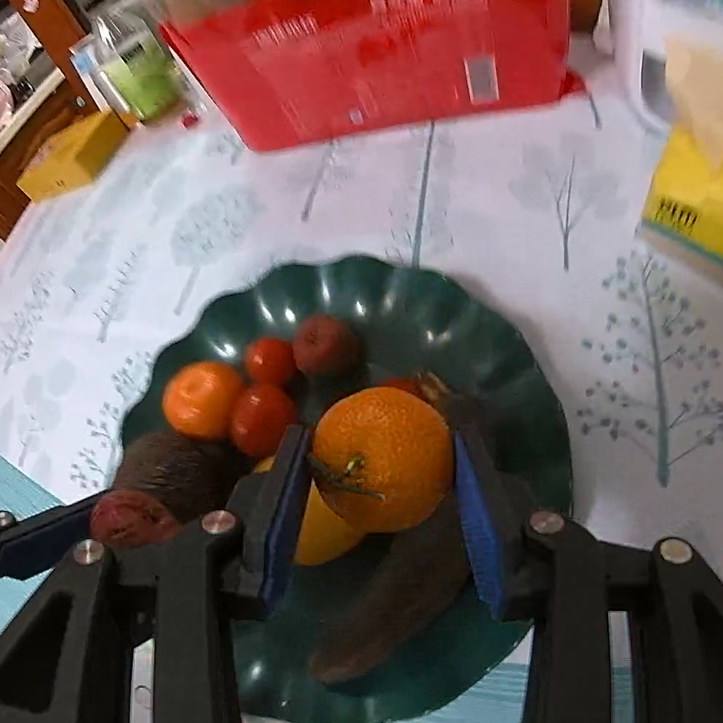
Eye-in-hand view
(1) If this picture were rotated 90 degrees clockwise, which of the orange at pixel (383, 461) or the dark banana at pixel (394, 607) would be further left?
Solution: the dark banana
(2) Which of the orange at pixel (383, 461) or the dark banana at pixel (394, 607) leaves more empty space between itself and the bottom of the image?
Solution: the orange
